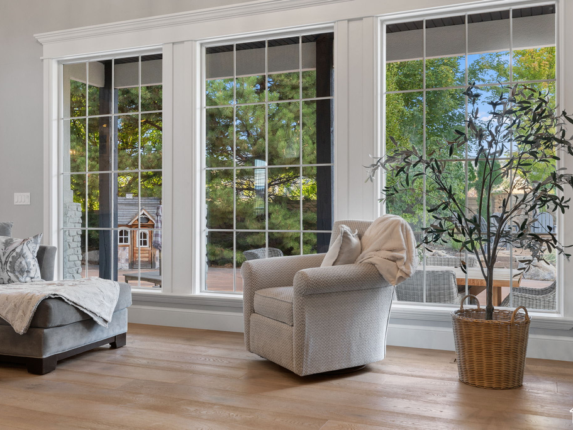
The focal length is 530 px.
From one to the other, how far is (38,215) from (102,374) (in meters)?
2.38

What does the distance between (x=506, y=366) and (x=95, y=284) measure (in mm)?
2397

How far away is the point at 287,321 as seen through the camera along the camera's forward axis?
2.83 meters

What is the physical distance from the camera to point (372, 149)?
3.69 m

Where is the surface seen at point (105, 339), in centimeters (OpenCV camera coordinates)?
(-114, 79, 334)

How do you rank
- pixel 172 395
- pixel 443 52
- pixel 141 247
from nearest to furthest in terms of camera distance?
pixel 172 395 < pixel 443 52 < pixel 141 247

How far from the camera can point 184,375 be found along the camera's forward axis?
2884 mm

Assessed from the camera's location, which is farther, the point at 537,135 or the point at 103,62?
the point at 103,62

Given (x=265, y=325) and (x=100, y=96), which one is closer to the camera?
(x=265, y=325)

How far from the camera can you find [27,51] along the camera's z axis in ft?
15.7

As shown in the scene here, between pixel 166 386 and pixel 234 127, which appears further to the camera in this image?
pixel 234 127

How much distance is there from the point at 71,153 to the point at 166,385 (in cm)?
277

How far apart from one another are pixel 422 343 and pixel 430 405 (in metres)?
1.16

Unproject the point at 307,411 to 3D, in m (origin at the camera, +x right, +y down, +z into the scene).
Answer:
(0.09, 0.87, 2.35)

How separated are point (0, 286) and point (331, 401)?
83.3 inches

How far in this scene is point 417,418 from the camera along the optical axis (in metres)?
2.28

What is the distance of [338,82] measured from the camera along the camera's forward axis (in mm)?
3790

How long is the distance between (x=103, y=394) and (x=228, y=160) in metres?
2.12

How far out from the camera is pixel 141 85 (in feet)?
14.6

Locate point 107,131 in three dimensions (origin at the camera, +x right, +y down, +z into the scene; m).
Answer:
(-1.55, -0.72, 4.56)

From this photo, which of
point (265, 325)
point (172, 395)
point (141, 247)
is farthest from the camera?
point (141, 247)

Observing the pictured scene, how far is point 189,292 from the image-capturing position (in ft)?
13.9

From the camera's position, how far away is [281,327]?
114 inches
